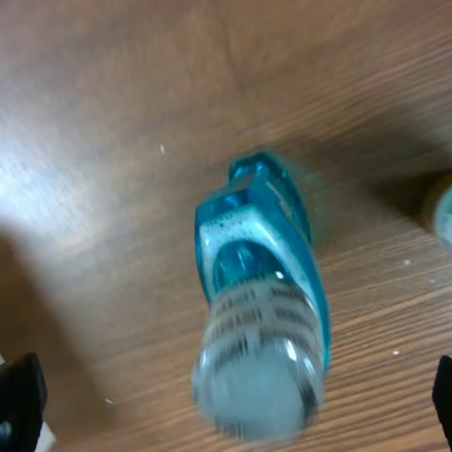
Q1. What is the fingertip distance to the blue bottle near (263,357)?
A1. 0.7 cm

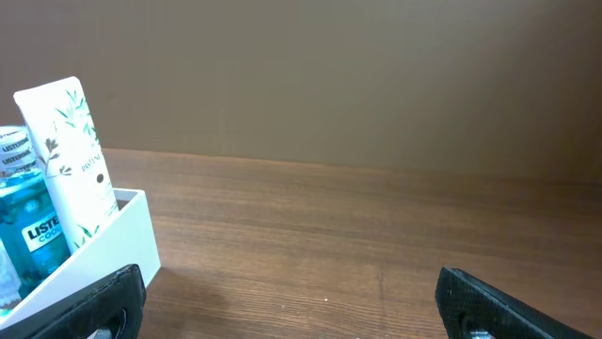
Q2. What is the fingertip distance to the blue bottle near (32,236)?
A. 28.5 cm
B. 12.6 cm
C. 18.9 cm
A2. A. 28.5 cm

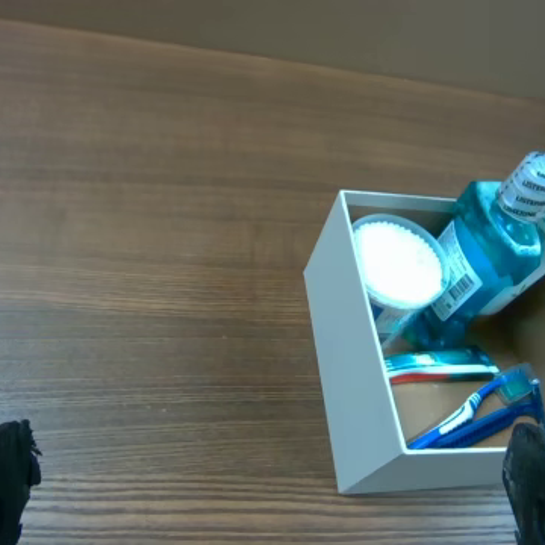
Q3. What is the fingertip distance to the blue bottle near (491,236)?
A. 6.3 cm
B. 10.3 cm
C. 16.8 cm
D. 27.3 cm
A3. D. 27.3 cm

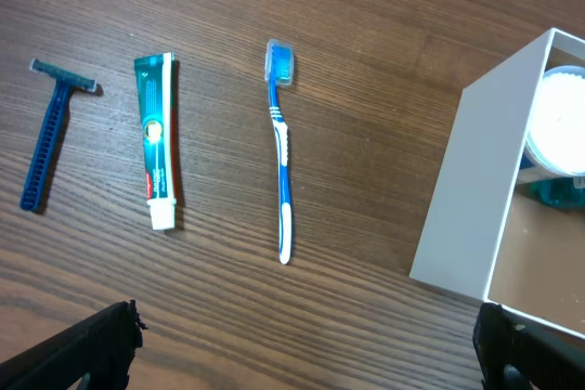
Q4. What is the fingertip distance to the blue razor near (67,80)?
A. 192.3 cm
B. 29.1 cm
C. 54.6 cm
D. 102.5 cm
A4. B. 29.1 cm

